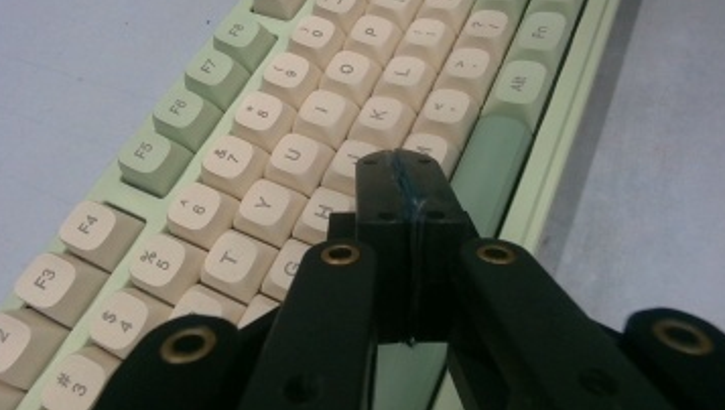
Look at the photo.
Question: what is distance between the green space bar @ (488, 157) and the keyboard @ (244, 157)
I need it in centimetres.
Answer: It's about 7.5 cm.

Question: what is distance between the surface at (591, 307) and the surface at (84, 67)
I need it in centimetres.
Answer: It's about 26.2 cm.

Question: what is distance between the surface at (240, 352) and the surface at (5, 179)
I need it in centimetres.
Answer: It's about 21.1 cm.

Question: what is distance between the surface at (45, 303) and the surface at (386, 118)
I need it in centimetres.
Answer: It's about 11.3 cm.

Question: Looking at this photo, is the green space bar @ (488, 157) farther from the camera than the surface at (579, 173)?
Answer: No.

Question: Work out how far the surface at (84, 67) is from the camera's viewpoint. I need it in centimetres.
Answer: About 23.5 cm.

